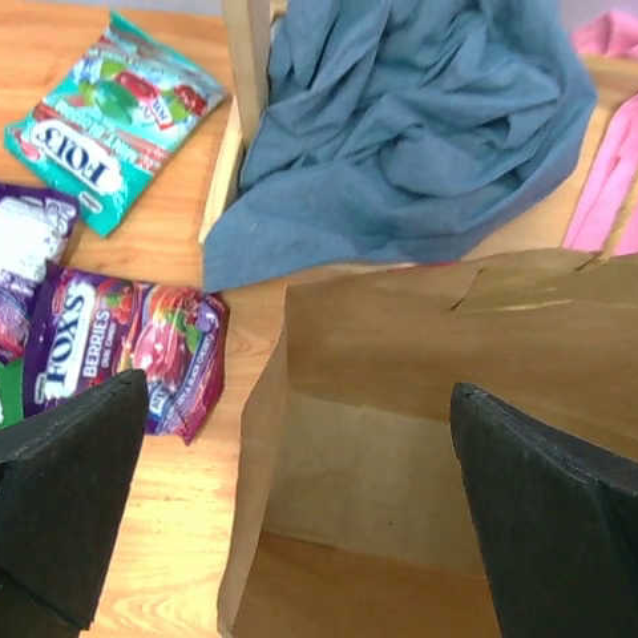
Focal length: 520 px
Question: Seen from the wrist camera, is moving the packet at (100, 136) toward the cloth at (422, 120) a move to the right or to the left?
Answer: Right.

Question: Relative to the paper bag at (351, 497), is the cloth at (422, 120) up or down in the image?
Answer: Up.

Question: Does the packet have a width above 10 cm? True or false?
Answer: True.

Question: Which direction, right or left, gets the packet over to the paper bag at (351, 497)?
Answer: Right.

Question: Which vertical direction in the frame gets the paper bag at (351, 497) over to the packet?
Answer: Up.

